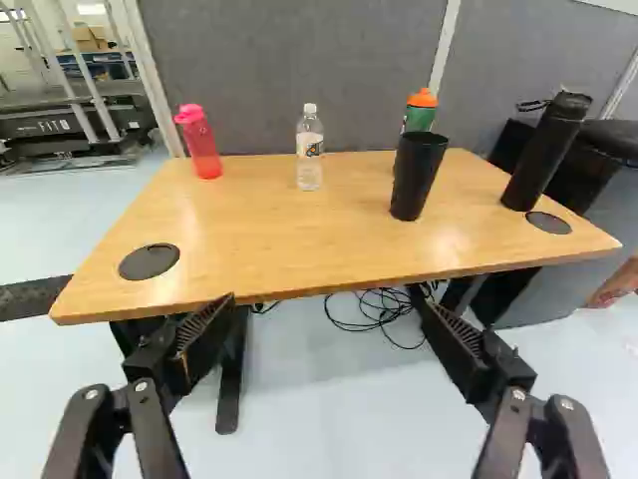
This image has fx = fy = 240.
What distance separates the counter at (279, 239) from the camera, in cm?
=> 47.1 centimetres
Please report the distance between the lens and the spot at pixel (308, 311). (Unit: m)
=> 1.071 metres
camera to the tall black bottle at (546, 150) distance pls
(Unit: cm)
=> 47.8 centimetres
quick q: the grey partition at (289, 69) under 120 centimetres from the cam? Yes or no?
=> yes
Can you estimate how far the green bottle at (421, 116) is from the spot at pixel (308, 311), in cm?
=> 84.2 centimetres
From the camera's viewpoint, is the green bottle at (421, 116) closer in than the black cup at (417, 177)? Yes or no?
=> no
